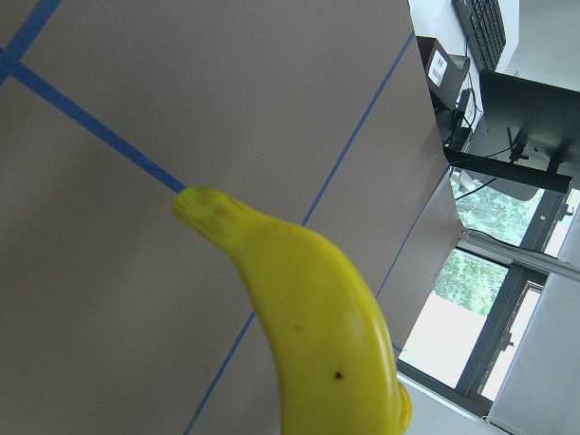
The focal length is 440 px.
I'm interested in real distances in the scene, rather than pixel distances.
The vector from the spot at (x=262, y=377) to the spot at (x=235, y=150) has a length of 0.368 m.
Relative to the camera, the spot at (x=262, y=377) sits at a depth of 0.653 m.
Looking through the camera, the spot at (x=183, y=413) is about 0.530 m away.
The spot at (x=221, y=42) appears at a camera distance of 0.389 m.
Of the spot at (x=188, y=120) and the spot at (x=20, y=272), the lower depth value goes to the spot at (x=20, y=272).
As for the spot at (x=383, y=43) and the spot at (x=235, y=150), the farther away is the spot at (x=383, y=43).
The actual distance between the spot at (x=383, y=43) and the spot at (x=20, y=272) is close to 0.510 m.
